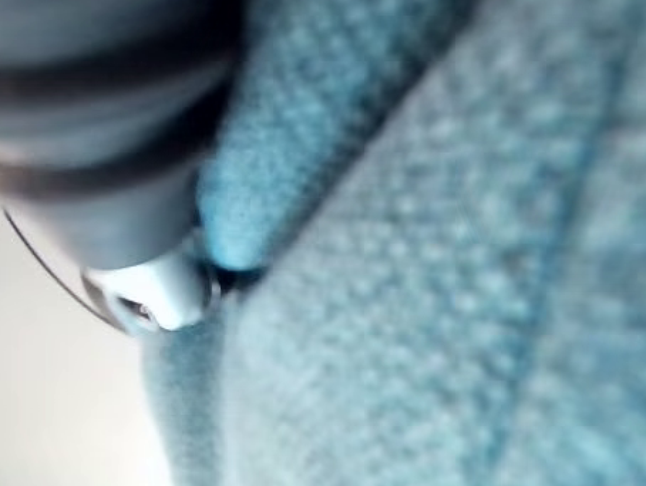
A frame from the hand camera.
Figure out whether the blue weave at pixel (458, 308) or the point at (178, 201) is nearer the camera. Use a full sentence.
The nearer to the camera, of the point at (178, 201) and the blue weave at pixel (458, 308), is the blue weave at pixel (458, 308).

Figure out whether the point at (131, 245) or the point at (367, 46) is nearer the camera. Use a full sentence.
The nearer to the camera, of the point at (367, 46) and the point at (131, 245), is the point at (367, 46).

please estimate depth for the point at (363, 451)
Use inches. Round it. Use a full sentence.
From where the picture was taken, the point at (363, 451) is about 3 in away.

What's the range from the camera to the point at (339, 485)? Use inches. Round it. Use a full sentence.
The camera is separated from the point at (339, 485) by 3 in.

